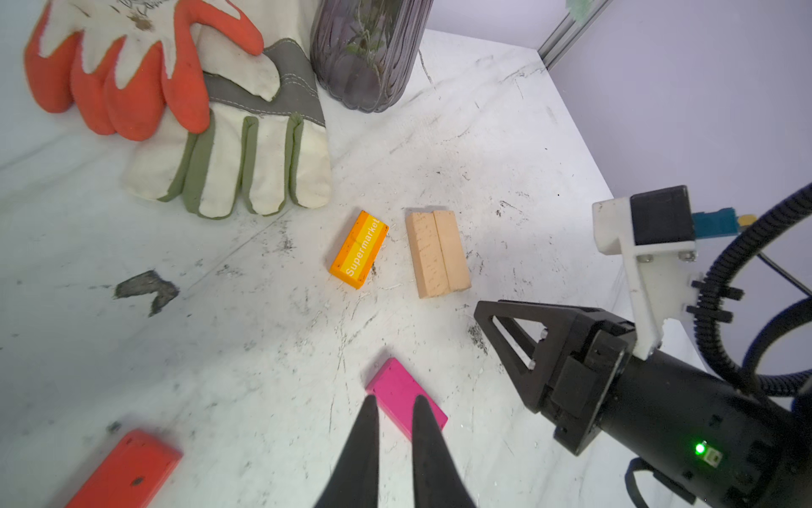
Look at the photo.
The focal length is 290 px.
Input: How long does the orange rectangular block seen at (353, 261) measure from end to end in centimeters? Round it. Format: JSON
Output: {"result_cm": 6}
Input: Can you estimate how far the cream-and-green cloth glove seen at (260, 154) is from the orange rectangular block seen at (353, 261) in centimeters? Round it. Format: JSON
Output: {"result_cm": 11}
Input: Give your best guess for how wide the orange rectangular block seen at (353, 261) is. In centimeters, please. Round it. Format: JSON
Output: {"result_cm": 3}
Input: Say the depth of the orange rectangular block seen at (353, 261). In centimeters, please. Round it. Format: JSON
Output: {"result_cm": 23}
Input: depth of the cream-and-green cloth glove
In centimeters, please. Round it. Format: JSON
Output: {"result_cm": 23}
